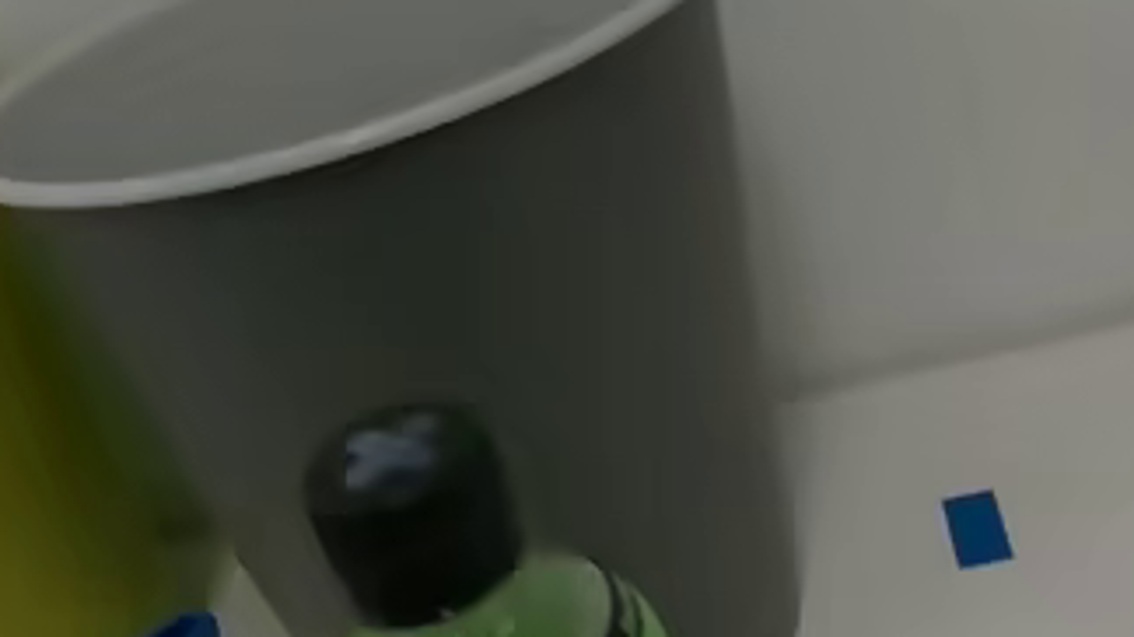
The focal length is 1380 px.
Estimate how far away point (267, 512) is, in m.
0.350
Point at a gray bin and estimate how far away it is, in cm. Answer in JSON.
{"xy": [537, 169], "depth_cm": 30.4}
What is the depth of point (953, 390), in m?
0.548
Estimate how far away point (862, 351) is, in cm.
56.4
